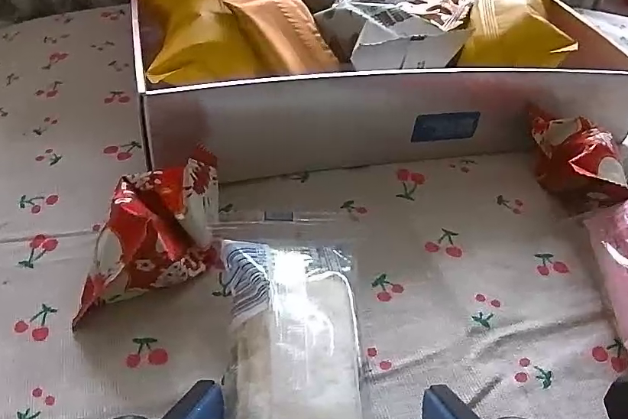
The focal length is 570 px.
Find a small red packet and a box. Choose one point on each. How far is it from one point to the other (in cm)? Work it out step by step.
Small red packet: pixel (157, 237), depth ≈ 17.5 cm
Box: pixel (267, 126), depth ≈ 21.4 cm
Offset in the image plane ≈ 5.4 cm
Depth offset = 21.4 - 17.5 = 3.9 cm
Total distance = √(offset in the image plane² + depth offset²) = √(5.4² + 3.9²) = 6.7 cm
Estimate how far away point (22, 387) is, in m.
0.161
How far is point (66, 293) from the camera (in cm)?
18.8
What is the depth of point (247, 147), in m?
0.219
